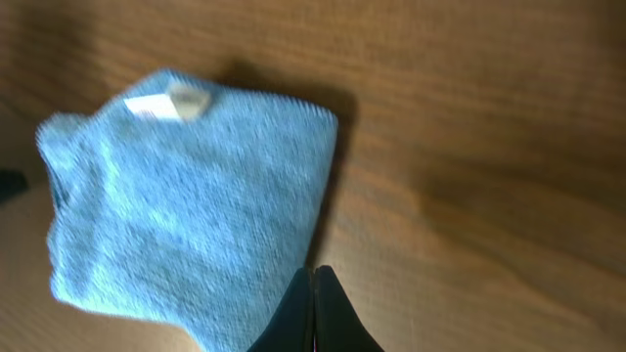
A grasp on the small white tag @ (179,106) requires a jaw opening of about 1.5cm.
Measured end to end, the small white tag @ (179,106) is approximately 3.6cm.
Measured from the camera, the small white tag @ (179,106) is 14.1cm away.
